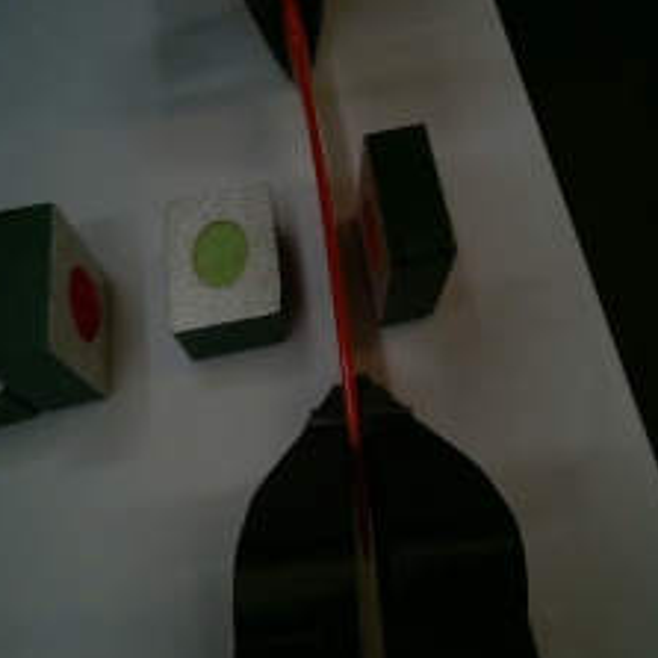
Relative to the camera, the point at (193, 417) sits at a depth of 13.4 cm.
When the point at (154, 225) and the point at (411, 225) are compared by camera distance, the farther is the point at (154, 225).
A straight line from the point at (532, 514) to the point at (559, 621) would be 2.1 cm long.
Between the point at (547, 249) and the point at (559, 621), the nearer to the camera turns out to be the point at (559, 621).
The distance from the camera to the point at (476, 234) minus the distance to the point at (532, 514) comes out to 2.1 cm.
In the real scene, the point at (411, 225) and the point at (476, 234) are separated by 4.1 cm, point to point.
